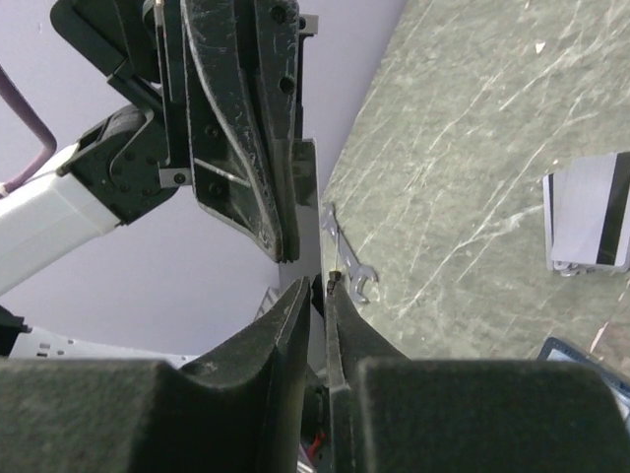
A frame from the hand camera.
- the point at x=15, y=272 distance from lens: 31.3 centimeters.
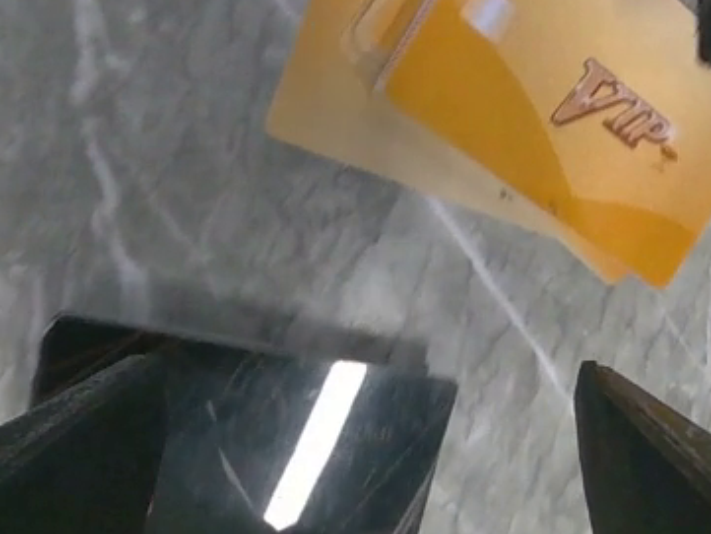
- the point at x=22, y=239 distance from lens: 16.7 centimeters.
